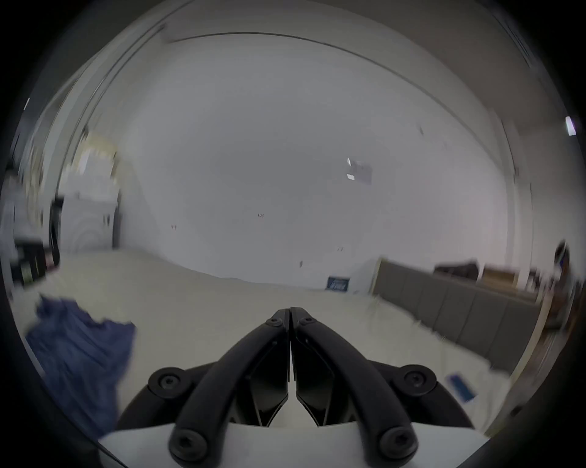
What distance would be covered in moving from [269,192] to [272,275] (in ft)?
1.900

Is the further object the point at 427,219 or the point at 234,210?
the point at 427,219

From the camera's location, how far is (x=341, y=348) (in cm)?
6.1

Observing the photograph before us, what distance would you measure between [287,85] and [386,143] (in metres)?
1.007

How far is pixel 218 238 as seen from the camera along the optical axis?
113.0 cm

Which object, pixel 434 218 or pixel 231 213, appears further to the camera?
pixel 434 218

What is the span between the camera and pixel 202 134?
108.3cm

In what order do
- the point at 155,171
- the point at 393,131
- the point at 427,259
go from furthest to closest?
1. the point at 427,259
2. the point at 393,131
3. the point at 155,171

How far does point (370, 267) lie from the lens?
1.271 meters

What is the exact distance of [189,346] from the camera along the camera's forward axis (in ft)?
1.225

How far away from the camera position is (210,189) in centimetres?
111.2

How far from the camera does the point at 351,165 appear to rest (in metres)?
1.229

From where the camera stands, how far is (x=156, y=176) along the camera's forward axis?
1050 mm

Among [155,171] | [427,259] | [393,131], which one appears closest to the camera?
[155,171]

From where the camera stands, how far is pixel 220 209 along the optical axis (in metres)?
1.127

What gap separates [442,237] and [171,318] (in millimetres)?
2199

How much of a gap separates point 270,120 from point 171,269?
1.277 m

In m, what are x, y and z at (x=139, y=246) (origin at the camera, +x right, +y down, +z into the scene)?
(-1.248, 0.101, 1.048)

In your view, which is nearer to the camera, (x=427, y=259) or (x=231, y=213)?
(x=231, y=213)

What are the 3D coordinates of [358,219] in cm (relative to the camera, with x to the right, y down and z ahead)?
(49.1, -11.3, 124.7)

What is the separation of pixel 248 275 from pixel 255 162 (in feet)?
2.601

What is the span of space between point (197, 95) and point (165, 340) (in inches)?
68.90

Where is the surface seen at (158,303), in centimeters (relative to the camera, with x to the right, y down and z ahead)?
(-53.4, 27.2, 51.7)
